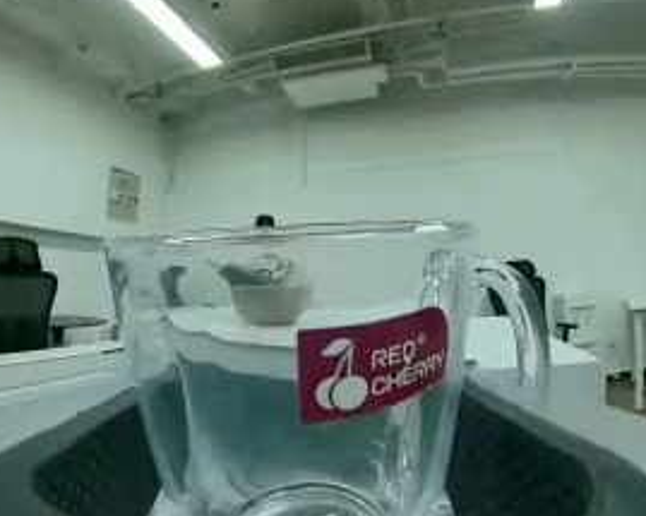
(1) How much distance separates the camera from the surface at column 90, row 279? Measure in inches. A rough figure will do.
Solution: About 135 inches
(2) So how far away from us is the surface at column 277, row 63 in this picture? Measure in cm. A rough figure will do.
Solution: About 308 centimetres
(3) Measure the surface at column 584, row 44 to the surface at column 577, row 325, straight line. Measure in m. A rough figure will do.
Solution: About 2.76 metres
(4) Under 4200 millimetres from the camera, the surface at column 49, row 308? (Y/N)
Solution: Y
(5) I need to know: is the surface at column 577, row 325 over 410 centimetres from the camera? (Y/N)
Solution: N
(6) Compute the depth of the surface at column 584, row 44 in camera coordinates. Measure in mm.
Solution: About 2864 millimetres
